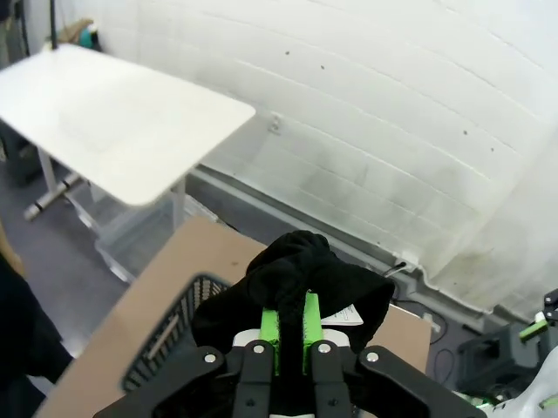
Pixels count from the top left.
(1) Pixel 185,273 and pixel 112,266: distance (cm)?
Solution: My estimate is 100.6 centimeters.
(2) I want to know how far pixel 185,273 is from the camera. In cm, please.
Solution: It's about 58.0 centimeters away.
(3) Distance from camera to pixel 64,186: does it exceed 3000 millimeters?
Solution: No
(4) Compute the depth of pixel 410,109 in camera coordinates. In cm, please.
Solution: That's 127.0 centimeters.
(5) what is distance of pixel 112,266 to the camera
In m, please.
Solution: Somewhere near 1.361 meters.
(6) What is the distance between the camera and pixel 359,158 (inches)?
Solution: Close to 60.2 inches.
